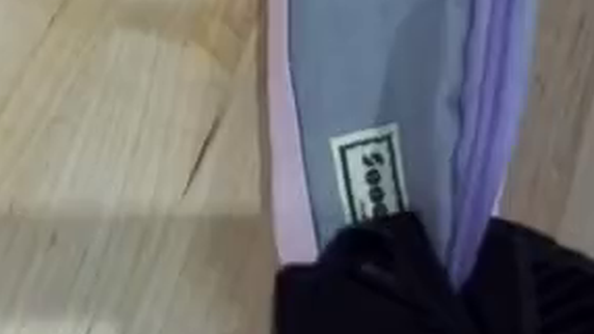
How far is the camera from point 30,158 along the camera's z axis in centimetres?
24.7

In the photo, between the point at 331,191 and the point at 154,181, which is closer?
the point at 331,191

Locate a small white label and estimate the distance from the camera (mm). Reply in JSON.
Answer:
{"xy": [370, 179], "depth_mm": 212}

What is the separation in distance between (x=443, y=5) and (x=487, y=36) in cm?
1.5

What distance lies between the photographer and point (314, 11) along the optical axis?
229 millimetres

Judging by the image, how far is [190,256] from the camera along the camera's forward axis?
254 mm

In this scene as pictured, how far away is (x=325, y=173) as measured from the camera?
223mm

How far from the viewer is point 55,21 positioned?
260mm

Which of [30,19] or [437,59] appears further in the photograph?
[30,19]

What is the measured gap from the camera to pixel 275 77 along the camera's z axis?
264mm

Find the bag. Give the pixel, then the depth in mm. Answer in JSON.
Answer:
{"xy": [397, 25], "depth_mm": 213}

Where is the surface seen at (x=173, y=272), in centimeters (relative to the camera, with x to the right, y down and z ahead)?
(-4.2, 3.6, 25.1)

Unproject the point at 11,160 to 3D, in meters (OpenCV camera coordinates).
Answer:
(-0.095, -0.002, 0.245)

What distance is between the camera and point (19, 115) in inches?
9.83

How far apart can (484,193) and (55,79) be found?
0.15 m

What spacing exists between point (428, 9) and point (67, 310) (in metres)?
0.14

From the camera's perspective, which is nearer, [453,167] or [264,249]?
[453,167]

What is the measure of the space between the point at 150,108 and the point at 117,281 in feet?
0.20

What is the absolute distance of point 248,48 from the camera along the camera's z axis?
276 millimetres
